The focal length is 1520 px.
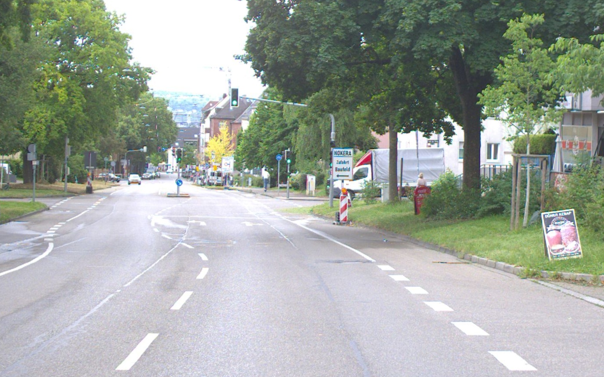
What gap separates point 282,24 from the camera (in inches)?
1692

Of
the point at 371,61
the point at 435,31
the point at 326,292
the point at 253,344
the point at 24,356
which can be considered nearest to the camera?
the point at 24,356

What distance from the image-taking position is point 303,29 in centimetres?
4287

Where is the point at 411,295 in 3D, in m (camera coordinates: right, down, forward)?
(1.53, 1.49, 21.23)

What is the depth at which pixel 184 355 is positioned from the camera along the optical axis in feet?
45.3

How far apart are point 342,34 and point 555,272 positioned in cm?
1899

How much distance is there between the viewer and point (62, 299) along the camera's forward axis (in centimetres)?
1994

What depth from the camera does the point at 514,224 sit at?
38.4 meters

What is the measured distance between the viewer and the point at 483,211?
147ft

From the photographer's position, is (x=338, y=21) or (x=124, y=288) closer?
(x=124, y=288)

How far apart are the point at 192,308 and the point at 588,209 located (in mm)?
14042

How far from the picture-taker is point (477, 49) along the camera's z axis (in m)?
43.5

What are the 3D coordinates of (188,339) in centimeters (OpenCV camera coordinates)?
(-114, 150, 1516)

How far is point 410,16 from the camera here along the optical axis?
41877 millimetres

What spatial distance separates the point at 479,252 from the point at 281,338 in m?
16.6

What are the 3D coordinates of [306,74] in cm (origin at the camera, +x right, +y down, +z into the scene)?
(16, -380, 5104)

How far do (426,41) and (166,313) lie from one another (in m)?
25.1

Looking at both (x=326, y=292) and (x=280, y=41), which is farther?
(x=280, y=41)

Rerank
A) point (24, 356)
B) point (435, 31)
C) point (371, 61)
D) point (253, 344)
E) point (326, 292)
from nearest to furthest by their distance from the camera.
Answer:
point (24, 356) → point (253, 344) → point (326, 292) → point (435, 31) → point (371, 61)

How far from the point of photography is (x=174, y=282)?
76.4 feet

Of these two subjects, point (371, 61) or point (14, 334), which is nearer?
point (14, 334)

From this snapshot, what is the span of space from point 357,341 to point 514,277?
995 centimetres

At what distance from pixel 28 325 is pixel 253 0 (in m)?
28.0
